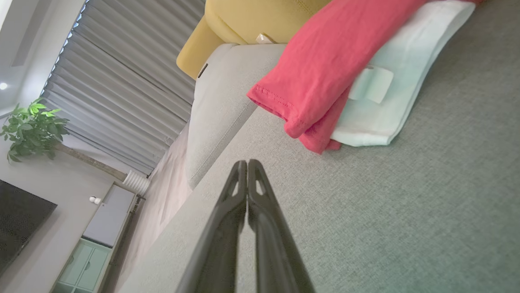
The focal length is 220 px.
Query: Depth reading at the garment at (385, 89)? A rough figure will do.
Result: around 0.17 meters
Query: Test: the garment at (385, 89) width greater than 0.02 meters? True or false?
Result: true
